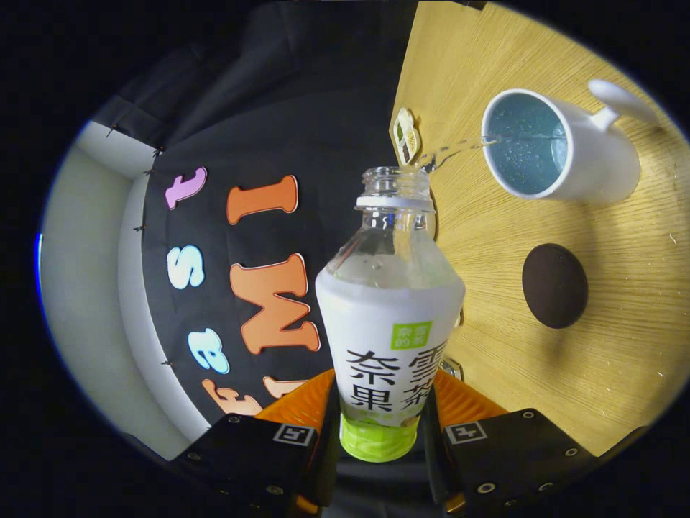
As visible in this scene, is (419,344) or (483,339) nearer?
(419,344)

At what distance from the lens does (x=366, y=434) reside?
3.78 inches

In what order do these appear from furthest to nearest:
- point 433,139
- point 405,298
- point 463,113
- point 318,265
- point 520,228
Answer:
point 318,265 → point 433,139 → point 463,113 → point 520,228 → point 405,298

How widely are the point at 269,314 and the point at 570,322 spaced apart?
72.5 centimetres

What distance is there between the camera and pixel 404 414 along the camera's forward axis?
88mm

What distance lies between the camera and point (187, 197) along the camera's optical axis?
0.793 m

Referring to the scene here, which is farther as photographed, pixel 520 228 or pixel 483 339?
pixel 483 339

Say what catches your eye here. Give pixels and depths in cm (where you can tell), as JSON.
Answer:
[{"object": "thin clear stream", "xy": [454, 150]}, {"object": "table", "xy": [634, 345]}, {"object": "dark round coaster", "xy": [554, 285], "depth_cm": 15.3}, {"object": "bottle", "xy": [389, 309], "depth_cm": 6.7}, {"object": "cup", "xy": [548, 147]}]

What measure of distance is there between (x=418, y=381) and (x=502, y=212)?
0.258m

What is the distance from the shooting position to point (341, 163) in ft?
2.367

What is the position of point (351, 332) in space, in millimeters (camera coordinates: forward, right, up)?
(75, 1, -28)

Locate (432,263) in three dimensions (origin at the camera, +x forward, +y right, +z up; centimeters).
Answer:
(7.6, 2.9, -0.2)

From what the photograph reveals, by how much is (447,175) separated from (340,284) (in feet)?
1.327

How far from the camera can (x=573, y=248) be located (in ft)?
0.420

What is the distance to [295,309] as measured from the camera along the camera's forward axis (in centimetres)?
68.5

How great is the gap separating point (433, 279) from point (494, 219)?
0.261 metres

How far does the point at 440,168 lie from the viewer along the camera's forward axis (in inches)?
16.14

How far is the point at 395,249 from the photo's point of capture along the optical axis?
78mm
